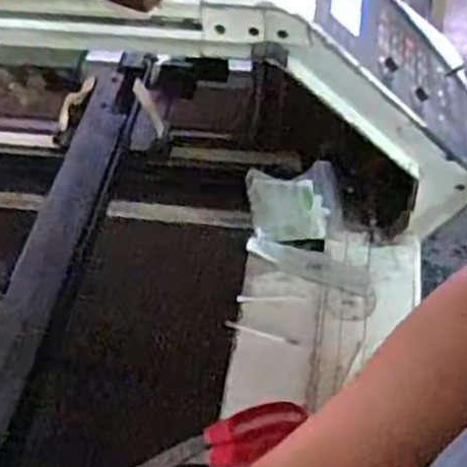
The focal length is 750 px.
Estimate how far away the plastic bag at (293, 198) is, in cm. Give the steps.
Edge pixels: (248, 201), (339, 202)
Physical size ~ 9.8 cm
Apparent size = sqrt((339 - 248)**2 + (202 - 201)**2) = 91 px
Depth = focal length * physical size / apparent size = 750 * 9.8 / 91 = 80.8 cm
